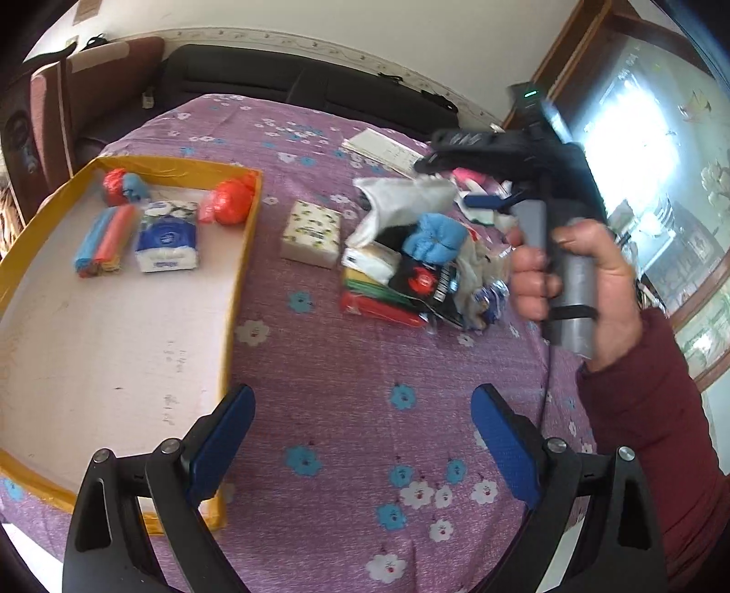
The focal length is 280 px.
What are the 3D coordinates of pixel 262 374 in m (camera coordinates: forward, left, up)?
(0.183, 0.071, -0.047)

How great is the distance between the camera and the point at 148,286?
175 millimetres

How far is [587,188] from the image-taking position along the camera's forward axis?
119mm

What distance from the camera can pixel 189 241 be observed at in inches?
7.53

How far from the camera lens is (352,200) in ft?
1.21

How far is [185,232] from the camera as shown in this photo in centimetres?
19.4

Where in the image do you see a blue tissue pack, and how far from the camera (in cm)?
(168,237), 18.3 cm

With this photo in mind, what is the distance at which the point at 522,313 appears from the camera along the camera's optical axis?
175 millimetres

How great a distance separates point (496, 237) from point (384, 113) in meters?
1.23

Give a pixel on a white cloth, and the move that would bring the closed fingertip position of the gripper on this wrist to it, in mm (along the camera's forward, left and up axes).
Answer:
(402, 200), offset (102, -34, 128)

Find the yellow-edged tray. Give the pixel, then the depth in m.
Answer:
(237,283), 0.177 m

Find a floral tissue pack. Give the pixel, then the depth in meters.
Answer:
[313, 235], 0.256 meters

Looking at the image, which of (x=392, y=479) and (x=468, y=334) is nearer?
(x=392, y=479)

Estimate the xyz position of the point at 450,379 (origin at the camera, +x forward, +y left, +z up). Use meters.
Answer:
(0.246, -0.080, -0.067)

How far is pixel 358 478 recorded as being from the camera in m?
0.16

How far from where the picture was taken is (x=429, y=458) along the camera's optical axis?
18.9cm

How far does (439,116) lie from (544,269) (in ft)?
5.42

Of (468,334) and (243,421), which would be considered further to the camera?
(468,334)

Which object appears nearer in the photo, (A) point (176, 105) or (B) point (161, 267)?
(B) point (161, 267)

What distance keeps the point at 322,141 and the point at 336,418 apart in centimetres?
50.4

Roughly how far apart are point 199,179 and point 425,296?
270mm
